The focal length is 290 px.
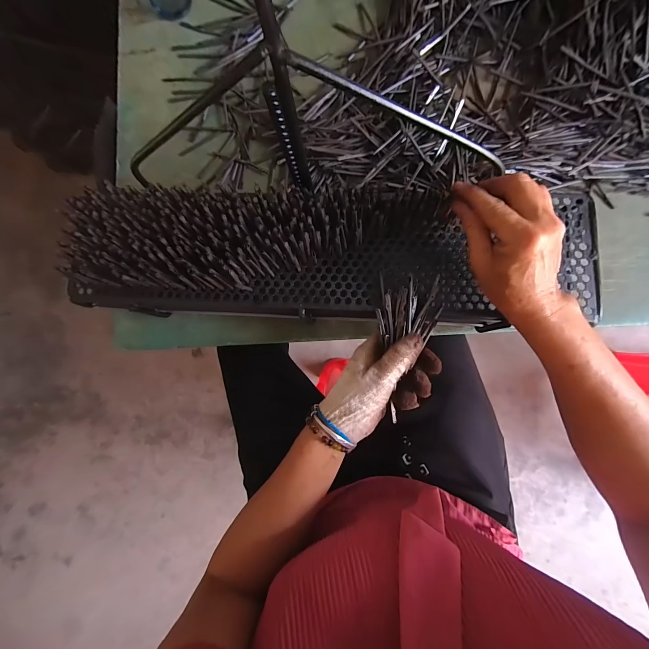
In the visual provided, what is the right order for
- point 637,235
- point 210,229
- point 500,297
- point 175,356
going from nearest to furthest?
point 500,297, point 210,229, point 637,235, point 175,356

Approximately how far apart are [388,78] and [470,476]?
1.868ft

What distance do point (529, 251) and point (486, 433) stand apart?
0.996 feet

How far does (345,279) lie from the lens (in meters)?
0.327

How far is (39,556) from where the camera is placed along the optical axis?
1062mm

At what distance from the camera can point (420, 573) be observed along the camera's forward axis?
220 millimetres

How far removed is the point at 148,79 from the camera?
47.7cm

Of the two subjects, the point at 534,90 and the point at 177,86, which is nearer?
the point at 534,90

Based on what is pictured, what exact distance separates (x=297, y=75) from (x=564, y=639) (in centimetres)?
65.1

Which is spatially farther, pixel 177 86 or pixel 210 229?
pixel 177 86

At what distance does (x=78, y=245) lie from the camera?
1.072 ft

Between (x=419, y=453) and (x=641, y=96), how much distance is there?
55.5cm

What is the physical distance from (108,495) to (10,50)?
134.4 cm

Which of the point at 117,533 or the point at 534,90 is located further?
the point at 117,533

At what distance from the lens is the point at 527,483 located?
36.26 inches

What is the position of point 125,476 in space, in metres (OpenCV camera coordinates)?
(-0.754, 0.575, 1.104)

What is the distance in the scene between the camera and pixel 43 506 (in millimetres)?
1109

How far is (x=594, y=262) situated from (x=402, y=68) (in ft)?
1.211

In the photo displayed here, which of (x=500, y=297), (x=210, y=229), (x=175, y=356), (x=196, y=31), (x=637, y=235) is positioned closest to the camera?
(x=500, y=297)

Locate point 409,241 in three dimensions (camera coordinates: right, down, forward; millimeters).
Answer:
(96, -94, 330)

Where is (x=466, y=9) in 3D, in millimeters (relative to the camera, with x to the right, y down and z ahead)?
(201, -447, 414)

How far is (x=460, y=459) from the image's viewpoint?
0.398 meters

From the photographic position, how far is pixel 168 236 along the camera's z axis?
31.7cm
